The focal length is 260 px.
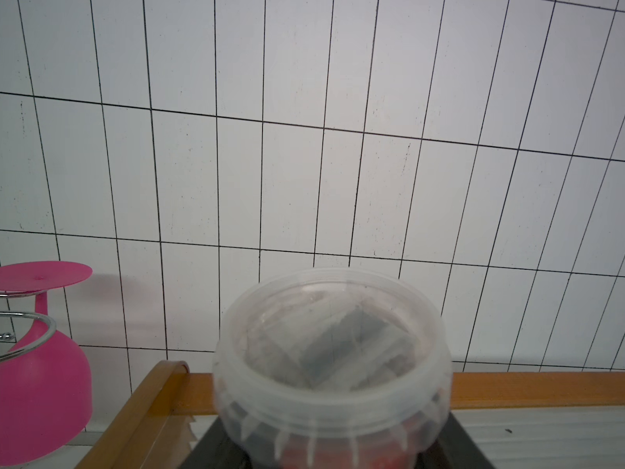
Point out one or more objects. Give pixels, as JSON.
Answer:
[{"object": "pink glass", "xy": [34, 385]}, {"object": "shelf", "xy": [549, 389]}, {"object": "seed container", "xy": [329, 357]}]

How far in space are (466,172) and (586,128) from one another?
6.60 inches

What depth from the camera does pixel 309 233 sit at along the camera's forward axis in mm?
367

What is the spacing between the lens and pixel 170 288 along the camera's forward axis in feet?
1.285

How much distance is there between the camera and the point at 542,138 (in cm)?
33.2

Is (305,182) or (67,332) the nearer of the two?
(305,182)

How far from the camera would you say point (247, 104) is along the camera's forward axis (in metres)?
0.329

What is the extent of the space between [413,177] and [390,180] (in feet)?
0.100

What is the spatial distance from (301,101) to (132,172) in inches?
9.17

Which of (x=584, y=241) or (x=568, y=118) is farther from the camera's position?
(x=584, y=241)

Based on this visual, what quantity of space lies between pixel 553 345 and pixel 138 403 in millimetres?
562

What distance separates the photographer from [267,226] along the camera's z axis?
14.44 inches

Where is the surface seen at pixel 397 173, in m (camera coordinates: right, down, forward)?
(0.114, -0.075, 0.344)

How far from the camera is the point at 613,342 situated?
407mm

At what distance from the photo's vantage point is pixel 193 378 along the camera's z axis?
156mm

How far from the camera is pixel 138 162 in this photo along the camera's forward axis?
0.350 m

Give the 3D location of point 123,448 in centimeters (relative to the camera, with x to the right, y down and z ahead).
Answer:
(-7.3, 7.7, 10.6)
